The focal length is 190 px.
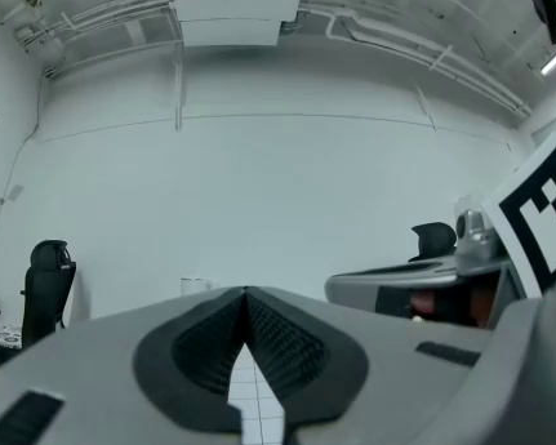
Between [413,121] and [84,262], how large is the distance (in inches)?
118.76

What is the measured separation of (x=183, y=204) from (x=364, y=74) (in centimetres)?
212.7

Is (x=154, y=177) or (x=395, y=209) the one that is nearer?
(x=154, y=177)

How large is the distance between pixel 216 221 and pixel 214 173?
1.039 ft

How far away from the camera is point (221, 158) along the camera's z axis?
3.938 ft

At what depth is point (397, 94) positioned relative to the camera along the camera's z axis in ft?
5.448

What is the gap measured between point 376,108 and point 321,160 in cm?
86.4

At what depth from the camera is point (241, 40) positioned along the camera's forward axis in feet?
3.803

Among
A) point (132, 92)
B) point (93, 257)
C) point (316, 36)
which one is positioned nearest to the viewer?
point (93, 257)

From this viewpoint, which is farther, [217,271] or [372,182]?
[372,182]

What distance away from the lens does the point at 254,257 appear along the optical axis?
1160 mm

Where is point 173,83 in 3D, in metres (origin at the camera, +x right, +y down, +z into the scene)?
(-0.845, -1.160, 1.206)

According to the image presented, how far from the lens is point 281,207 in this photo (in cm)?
123.6

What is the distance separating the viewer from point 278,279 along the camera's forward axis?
3.833 feet

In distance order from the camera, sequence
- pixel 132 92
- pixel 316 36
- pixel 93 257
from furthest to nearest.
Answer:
pixel 316 36
pixel 132 92
pixel 93 257

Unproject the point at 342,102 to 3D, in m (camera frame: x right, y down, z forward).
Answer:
(0.594, -1.011, 1.479)

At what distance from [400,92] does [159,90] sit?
7.868ft

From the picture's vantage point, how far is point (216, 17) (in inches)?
35.63

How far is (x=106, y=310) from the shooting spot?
2.998 feet

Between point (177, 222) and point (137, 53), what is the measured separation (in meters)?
1.760

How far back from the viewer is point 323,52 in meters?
1.572

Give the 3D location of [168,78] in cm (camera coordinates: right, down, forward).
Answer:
(-90.8, -123.3, 120.2)
